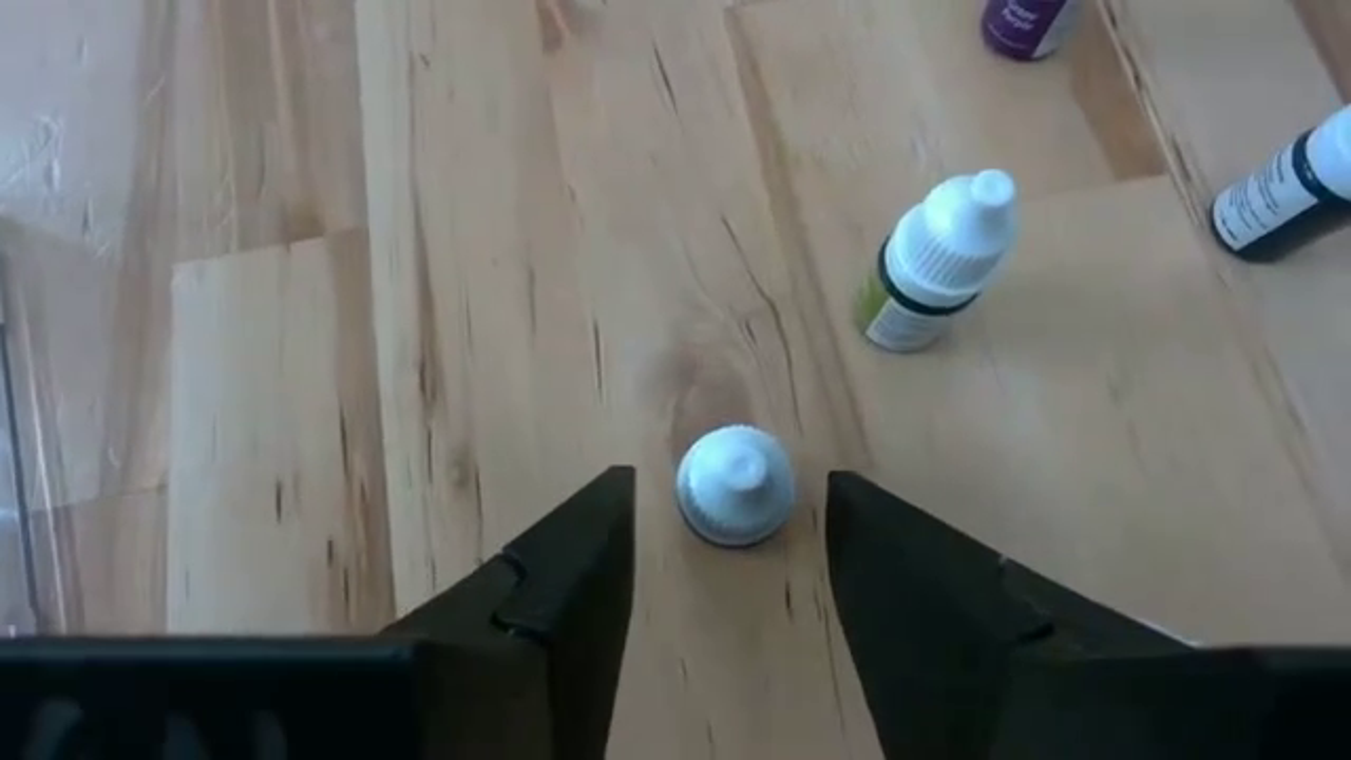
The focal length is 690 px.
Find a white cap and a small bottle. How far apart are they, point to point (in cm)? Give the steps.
White cap: at (733, 476), depth ≈ 8.8 cm
Small bottle: at (955, 233), depth ≈ 10.2 cm
Offset across the image ≈ 4.9 cm
Depth offset = 10.2 - 8.8 = 1.4 cm
Straight-line distance = √(offset across the image² + depth offset²) = √(4.9² + 1.4²) = 5.1 cm
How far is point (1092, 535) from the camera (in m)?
0.13
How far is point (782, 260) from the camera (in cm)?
14.7
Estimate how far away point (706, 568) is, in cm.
13.0
